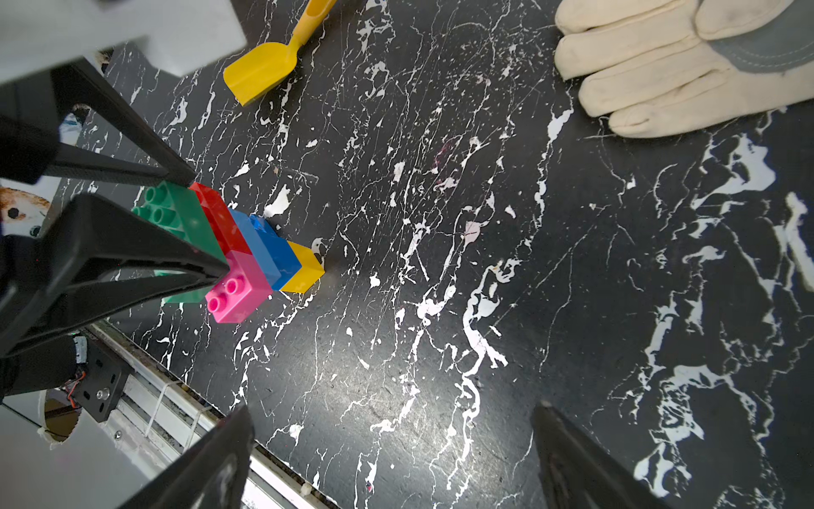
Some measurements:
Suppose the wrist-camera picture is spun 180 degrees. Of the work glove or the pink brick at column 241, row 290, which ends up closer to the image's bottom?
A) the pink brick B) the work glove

B

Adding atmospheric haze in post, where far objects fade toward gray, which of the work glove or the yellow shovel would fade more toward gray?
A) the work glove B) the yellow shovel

B

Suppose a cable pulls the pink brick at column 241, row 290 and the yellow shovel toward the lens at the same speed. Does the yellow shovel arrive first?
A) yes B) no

B

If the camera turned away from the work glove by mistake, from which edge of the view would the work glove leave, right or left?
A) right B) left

A

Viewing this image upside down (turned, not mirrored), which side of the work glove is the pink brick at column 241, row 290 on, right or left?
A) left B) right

B

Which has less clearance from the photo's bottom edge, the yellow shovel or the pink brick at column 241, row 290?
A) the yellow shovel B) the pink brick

B

